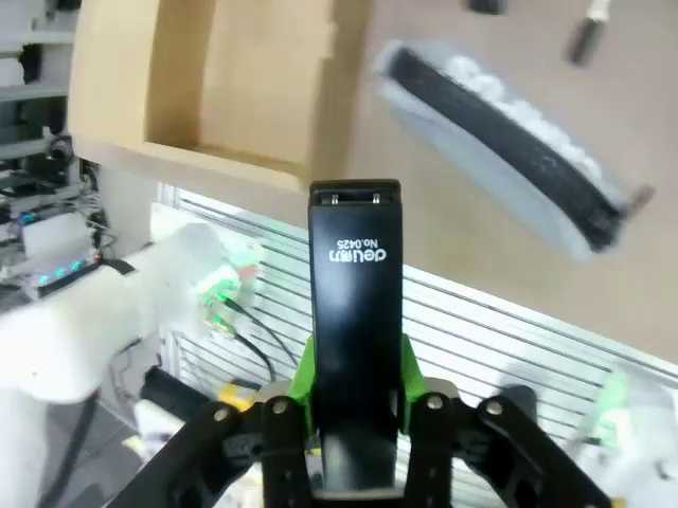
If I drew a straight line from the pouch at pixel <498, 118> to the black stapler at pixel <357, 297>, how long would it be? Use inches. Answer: 7.1 inches
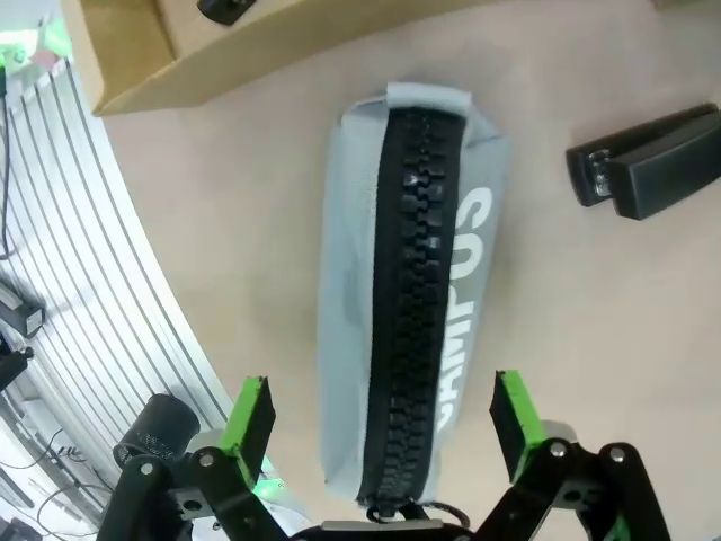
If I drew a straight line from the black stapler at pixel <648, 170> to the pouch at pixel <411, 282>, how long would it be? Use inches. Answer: 4.7 inches
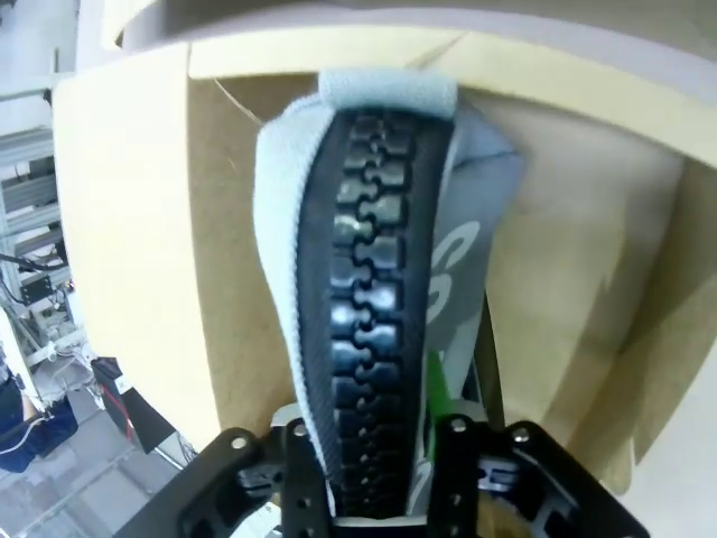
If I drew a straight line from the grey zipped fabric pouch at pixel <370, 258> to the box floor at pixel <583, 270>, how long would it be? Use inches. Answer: 5.4 inches
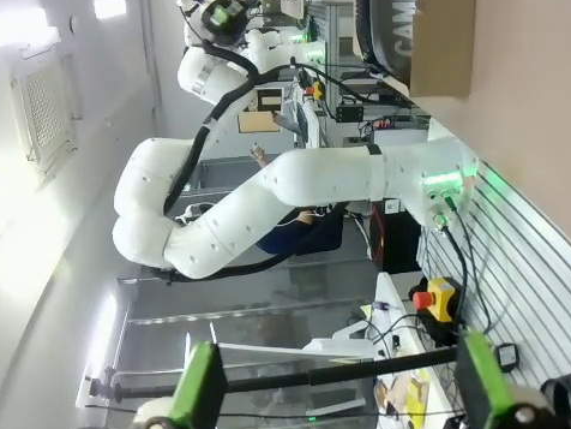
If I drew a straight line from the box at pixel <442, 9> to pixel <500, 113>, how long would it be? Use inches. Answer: 5.7 inches
